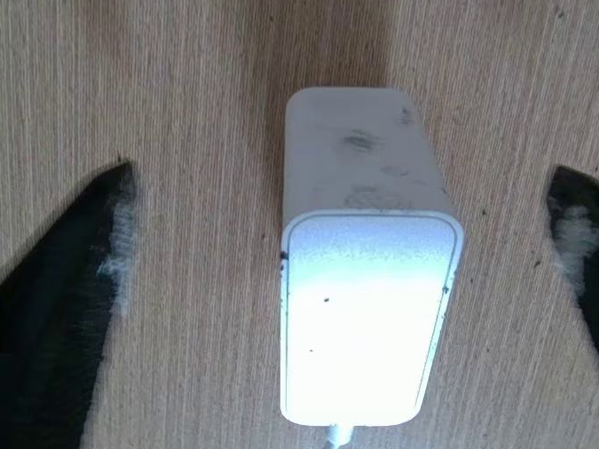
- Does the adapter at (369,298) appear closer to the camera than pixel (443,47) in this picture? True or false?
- True
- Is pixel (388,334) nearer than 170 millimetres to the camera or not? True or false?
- True
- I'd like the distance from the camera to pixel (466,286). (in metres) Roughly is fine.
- 0.18 metres
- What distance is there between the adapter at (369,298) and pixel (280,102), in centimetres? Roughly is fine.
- 7 centimetres
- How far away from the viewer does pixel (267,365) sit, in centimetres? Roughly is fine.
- 19 centimetres
